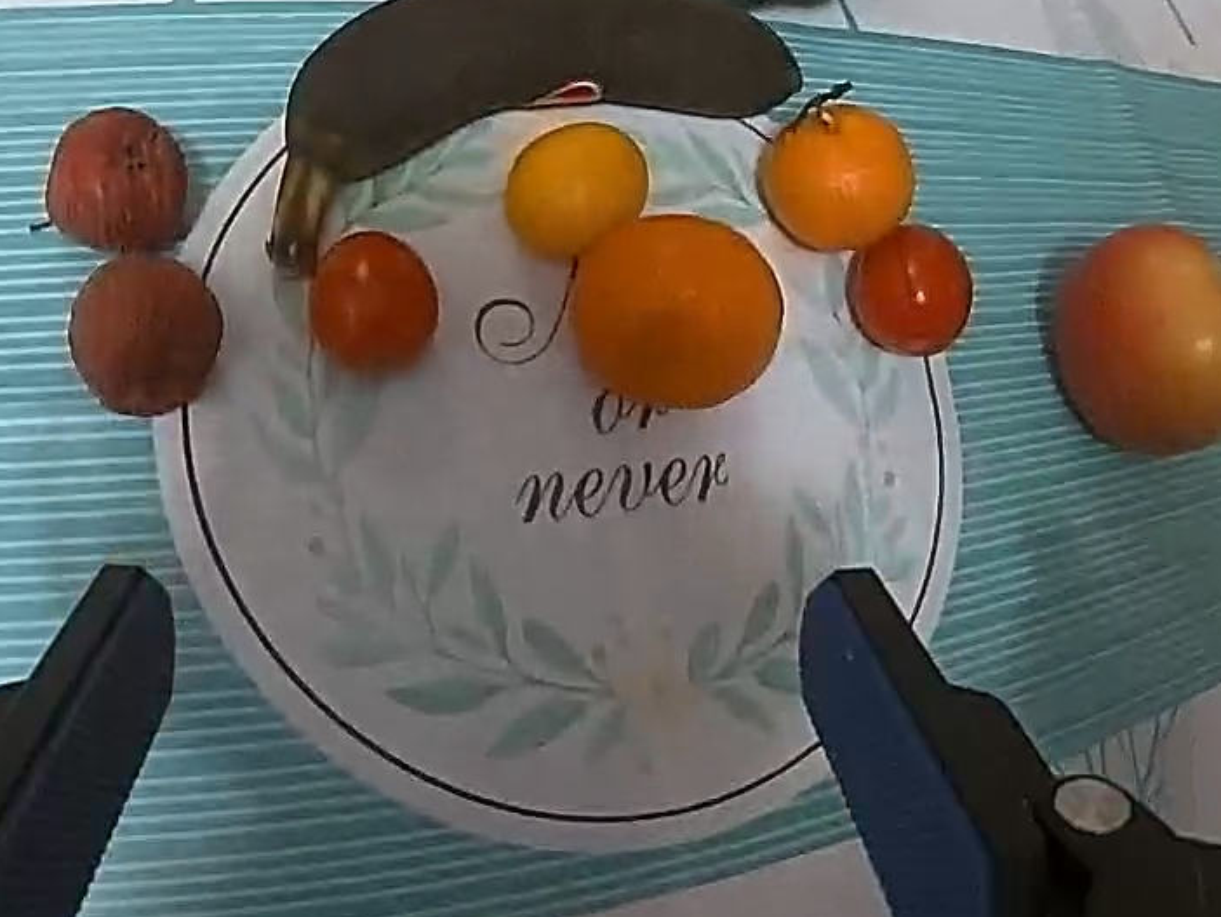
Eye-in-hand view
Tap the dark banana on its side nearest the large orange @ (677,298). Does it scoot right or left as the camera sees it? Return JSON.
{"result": "left"}
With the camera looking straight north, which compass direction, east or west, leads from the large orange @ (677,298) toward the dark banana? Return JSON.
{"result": "west"}
